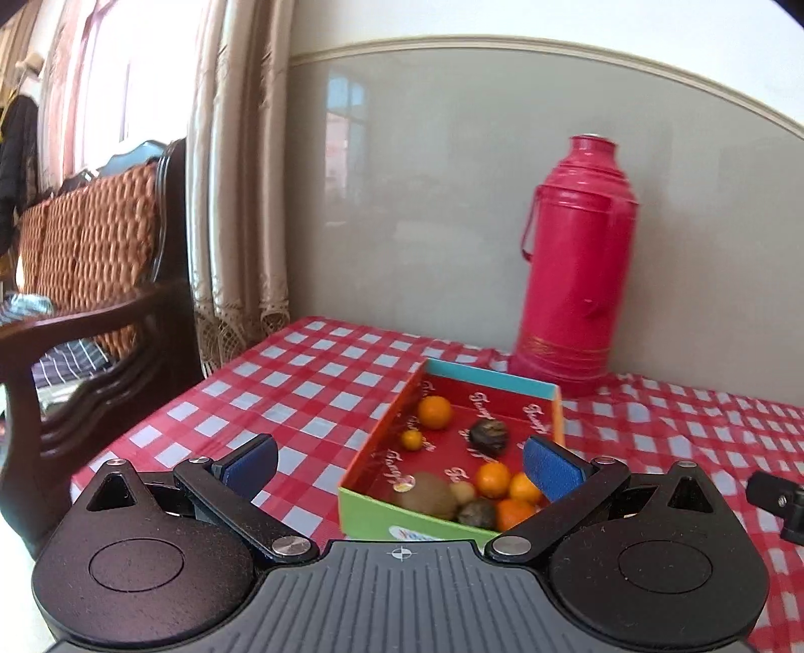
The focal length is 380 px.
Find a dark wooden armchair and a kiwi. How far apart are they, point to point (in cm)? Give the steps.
Dark wooden armchair: at (104, 248), depth ≈ 71.7 cm
Kiwi: at (422, 493), depth ≈ 27.4 cm
Offset in the image plane ≈ 86.2 cm
Depth offset = 71.7 − 27.4 = 44.3 cm
Total distance = √(offset in the image plane² + depth offset²) = √(86.2² + 44.3²) = 96.9 cm
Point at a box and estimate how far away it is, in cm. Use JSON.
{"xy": [528, 407], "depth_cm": 43.0}
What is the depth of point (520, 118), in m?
0.500
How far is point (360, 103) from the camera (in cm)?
57.5
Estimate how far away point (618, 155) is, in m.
0.466
